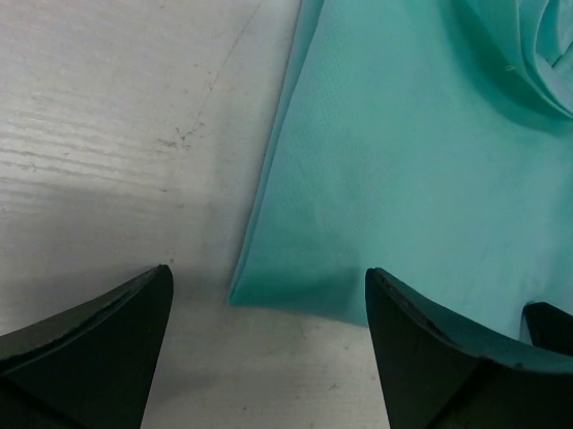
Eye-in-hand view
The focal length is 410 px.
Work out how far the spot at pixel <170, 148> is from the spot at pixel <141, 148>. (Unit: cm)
I'd say 1.0 cm.
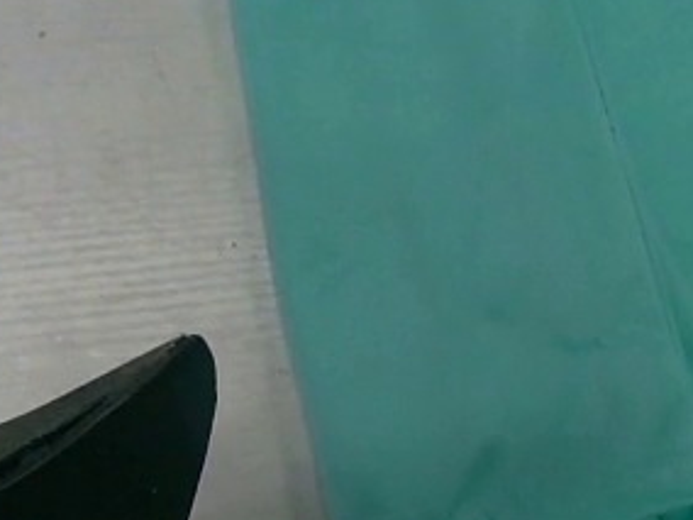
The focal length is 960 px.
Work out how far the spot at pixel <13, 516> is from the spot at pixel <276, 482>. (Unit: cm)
I'd say 15.4 cm.
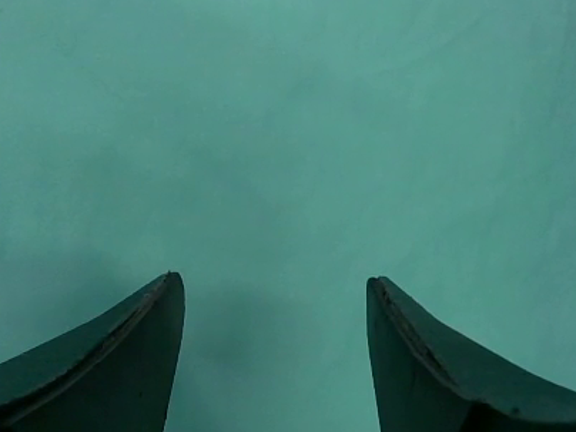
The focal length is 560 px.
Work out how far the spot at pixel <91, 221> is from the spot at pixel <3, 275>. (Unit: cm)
I'd say 3.2 cm.
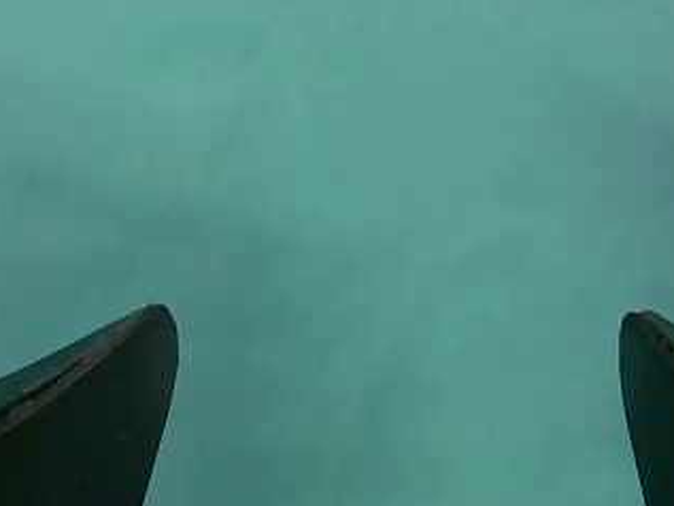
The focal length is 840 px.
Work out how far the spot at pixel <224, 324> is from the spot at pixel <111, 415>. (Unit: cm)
I'd say 12.4 cm.
